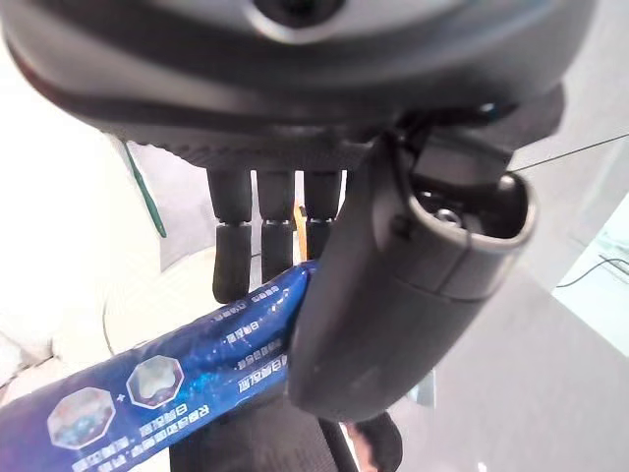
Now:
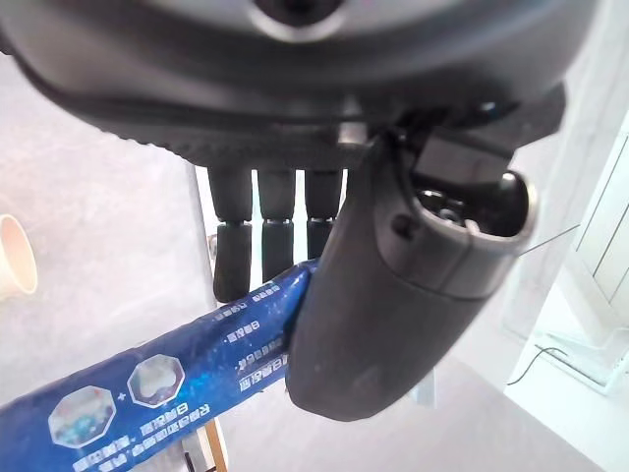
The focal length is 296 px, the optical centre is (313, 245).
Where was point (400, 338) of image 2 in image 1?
on the gripper
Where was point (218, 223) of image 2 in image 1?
moved
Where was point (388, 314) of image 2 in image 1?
on the gripper
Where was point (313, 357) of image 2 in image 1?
on the gripper
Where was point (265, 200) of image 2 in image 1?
on the gripper
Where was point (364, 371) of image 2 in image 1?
on the gripper
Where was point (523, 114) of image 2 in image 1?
on the gripper
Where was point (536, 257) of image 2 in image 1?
hidden
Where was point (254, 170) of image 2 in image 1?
on the gripper
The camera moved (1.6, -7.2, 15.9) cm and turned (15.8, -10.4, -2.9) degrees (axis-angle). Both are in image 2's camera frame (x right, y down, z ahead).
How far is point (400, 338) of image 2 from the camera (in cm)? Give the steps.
Match in image 1: it moves with the camera, so can't triangulate
Depth by eye: about 9.1 cm
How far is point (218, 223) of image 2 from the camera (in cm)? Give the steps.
Match in image 1: it moved, so can't triangulate
Depth by eye: about 5.4 cm
